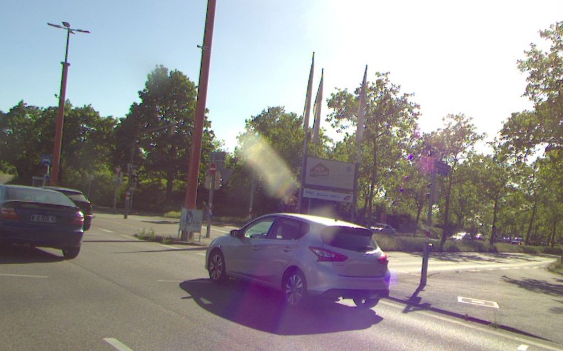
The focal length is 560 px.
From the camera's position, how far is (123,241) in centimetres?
2050

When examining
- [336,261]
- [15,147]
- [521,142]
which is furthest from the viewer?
[15,147]

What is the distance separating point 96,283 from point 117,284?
12.6 inches

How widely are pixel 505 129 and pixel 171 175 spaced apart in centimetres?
3863

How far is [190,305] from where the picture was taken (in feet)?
28.4

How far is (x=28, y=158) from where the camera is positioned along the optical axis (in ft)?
264

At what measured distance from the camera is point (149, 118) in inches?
2343

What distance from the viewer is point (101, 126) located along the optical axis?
63355 mm

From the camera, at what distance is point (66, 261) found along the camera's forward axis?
12.6 meters

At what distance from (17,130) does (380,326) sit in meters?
82.0

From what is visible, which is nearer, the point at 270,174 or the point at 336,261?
the point at 336,261

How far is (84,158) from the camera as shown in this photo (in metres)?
64.2

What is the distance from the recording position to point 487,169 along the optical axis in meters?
47.7

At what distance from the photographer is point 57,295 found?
8.43 m

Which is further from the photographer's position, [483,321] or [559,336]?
[483,321]

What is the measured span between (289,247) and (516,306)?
6.36m

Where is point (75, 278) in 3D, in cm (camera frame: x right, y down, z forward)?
(-343, 172, 1028)

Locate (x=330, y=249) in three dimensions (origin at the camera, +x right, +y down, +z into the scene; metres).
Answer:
(0.77, 1.12, 8.78)

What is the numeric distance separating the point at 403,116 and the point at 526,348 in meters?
28.6

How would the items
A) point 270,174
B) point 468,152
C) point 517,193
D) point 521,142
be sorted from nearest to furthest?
1. point 521,142
2. point 468,152
3. point 270,174
4. point 517,193

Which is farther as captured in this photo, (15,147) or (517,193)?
(15,147)

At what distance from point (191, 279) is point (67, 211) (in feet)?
11.1

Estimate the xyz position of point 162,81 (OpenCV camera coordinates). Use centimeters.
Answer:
(-1152, -895, 6096)
